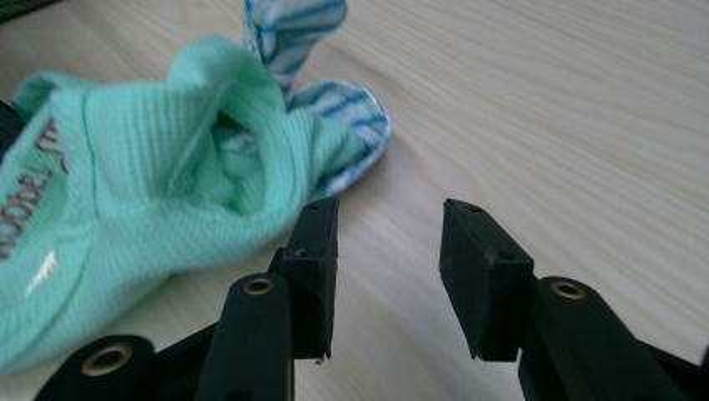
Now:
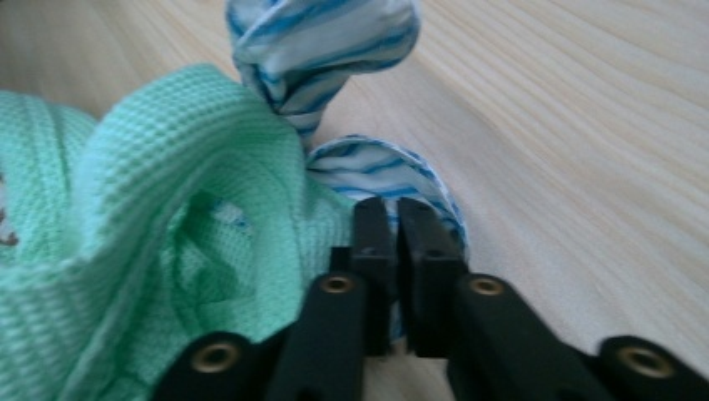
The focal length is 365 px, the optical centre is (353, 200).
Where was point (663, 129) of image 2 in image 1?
[493, 87]
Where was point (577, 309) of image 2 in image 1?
[450, 183]
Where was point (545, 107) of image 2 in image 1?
[426, 78]
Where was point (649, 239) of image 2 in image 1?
[488, 143]
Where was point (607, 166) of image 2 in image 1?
[464, 107]
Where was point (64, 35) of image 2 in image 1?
[66, 49]
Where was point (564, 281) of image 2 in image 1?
[442, 169]
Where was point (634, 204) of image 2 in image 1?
[479, 126]
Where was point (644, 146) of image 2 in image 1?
[484, 96]
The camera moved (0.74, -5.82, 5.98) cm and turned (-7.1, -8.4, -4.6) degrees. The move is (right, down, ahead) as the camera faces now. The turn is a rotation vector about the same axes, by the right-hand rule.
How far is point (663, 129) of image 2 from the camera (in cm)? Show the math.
In image 1: (493, 87)
Lens distortion: small
Corrected for the turn = (493, 87) rotated by (7.1, 8.4, 4.6) degrees = (579, 40)
Disparity in y = 40 - 129 = -89 px
Pixels from centre = 40 - 200 = -160 px
Depth = (focal length * move down - pixels from centre * move ahead) / disparity = (365 * (-5.82) - (-160) * 5.98) / (-89) = (-2124.3 - (-956.8)) / (-89) = -1167.5 / (-89) = 13.1 cm
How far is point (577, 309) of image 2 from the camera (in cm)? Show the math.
In image 1: (450, 183)
Lens distortion: small
Corrected for the turn = (450, 183) rotated by (7.1, 8.4, 4.6) degrees = (515, 146)
Disparity in y = 146 - 309 = -163 px
Pixels from centre = 146 - 200 = -54 px
Depth = (focal length * move down - pixels from centre * move ahead) / disparity = (365 * (-5.82) - (-54) * 5.98) / (-163) = (-2124.3 - (-322.92)) / (-163) = -1801.38 / (-163) = 11.1 cm
